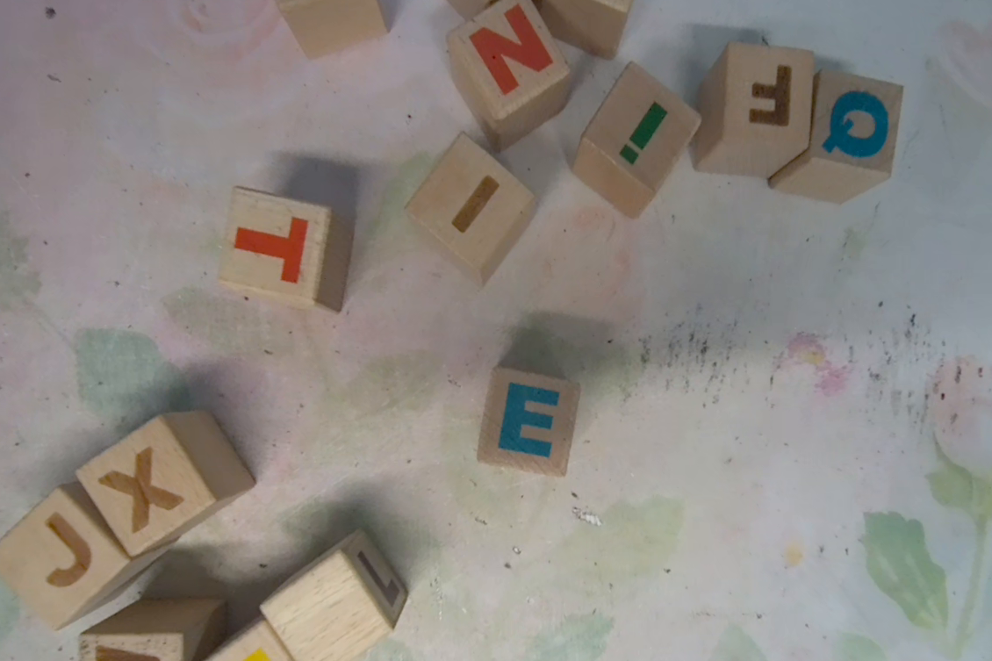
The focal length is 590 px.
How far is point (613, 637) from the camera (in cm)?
22.3
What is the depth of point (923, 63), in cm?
23.1
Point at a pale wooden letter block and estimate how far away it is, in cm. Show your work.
Pixel: (173, 471)
Opposite edges: (135, 432), (196, 524)
Span in the image = √((196 − 135)² + (524 − 432)²) = 110 px
Actual span ≈ 3.2 cm
Depth = focal length × actual span ÷ span in the image = 590 × 3.2 ÷ 110 = 17.2 cm
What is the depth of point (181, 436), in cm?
18.2
